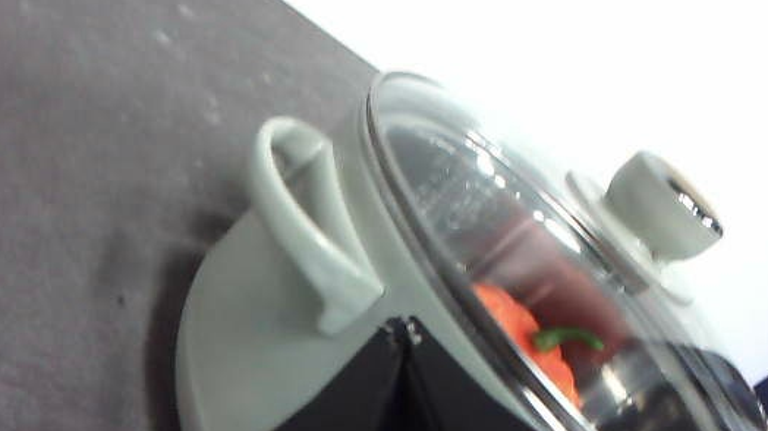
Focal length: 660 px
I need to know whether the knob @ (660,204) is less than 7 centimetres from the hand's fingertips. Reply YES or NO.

NO

